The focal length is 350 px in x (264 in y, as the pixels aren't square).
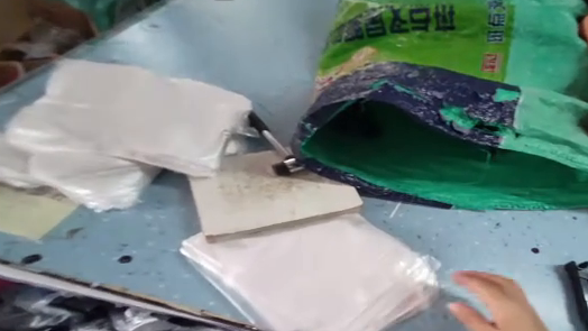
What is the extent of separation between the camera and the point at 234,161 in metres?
0.57

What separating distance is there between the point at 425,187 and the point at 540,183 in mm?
197

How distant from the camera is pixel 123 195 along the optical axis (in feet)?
1.80

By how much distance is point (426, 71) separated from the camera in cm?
43.9

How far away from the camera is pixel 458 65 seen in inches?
22.23

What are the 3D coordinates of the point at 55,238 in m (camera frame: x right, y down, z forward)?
(-0.264, 0.122, 0.531)

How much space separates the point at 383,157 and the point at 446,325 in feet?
1.11

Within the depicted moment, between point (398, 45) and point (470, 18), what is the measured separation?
4.90 inches

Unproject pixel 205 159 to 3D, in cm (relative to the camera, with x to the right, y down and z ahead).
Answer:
(-10.1, -0.5, 52.8)

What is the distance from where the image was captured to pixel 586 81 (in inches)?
18.07

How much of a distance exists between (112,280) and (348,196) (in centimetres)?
29.6

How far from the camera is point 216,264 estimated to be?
45.5cm

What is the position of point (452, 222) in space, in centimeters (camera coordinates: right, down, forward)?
(21.3, 9.8, 45.8)

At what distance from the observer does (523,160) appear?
53.1cm

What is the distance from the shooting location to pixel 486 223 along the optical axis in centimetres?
45.0

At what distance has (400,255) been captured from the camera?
1.363 ft
